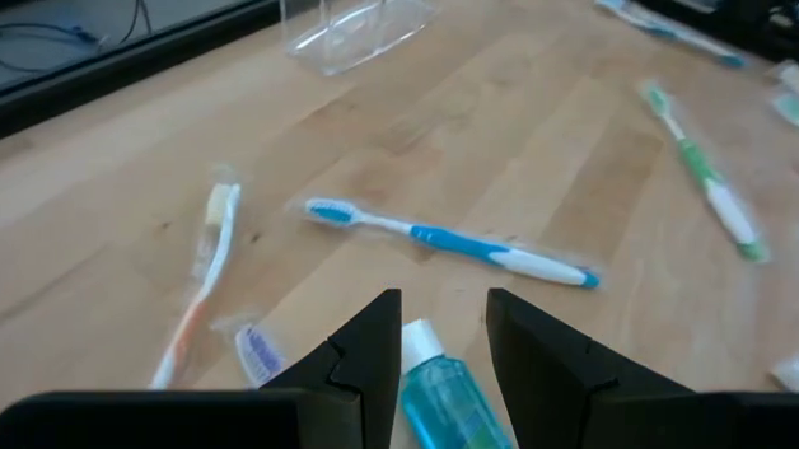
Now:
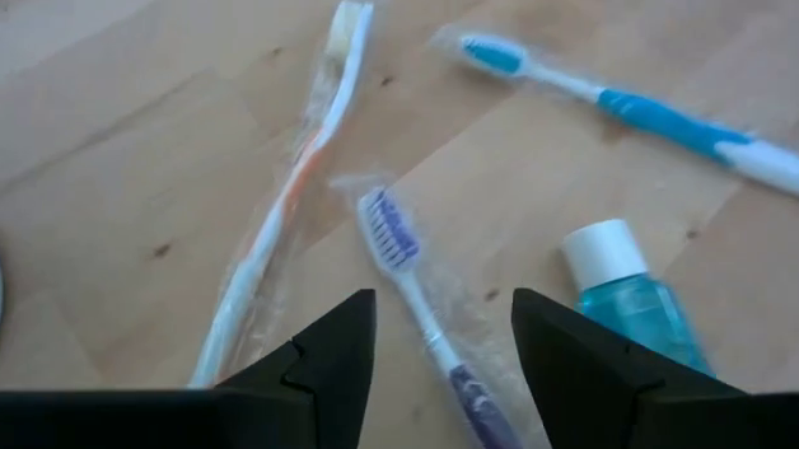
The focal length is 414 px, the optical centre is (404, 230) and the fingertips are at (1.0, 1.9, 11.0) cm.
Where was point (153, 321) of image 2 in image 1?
out of view
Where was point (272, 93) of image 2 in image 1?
[163, 260]
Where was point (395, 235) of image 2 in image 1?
[262, 360]
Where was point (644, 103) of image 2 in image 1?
[439, 232]
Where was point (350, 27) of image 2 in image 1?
[223, 202]
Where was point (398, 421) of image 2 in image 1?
out of view
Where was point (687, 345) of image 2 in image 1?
[479, 401]
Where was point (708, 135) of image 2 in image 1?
[483, 248]
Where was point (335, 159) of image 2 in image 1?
[217, 306]
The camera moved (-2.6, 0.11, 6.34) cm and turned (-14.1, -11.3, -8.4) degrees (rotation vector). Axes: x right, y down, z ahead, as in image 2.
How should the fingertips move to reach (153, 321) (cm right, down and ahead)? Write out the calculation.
Same point in image 1: out of view, so can't triangulate
Depth ~ 13.3 cm
Right of the camera ~ -8.2 cm
Down from the camera ~ 3.0 cm
From the fingertips = (right, down, depth) - fingertips = (-8.2, 3.0, 13.3) - (1.0, 1.9, 11.0) = (-9.2, 1.1, 2.3) cm
Would closing now pinch that exact spot? no
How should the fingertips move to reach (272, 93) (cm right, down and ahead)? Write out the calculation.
Same point in image 1: (163, 260)
Lens distortion: small
Without the rotation = (163, 260) rotated by (14.1, 11.3, 8.4) degrees = (264, 131)
Disparity in y = 131 - 93 = 38 px
Pixels from centre = 131 - 230 = -99 px
Depth = (focal length * move down - pixels from centre * move ahead) / disparity = (414 * 0.11 - (-99) * 6.34) / 38 = (45.54 - (-627.66)) / 38 = 673.2 / 38 = 17.7 cm
Right of the camera = (x - centre x) * depth / focal length = (272 - 404) * 17.7 / 414 = -5.6 cm
Down from the camera = (y - centre y) * depth / focal length = (93 - 230) * 17.7 / 414 = -5.9 cm
From the fingertips = (right, down, depth) - fingertips = (-5.6, -5.9, 17.7) - (1.0, 1.9, 11.0) = (-6.6, -7.8, 6.7) cm
Would closing now pinch that exact spot? no
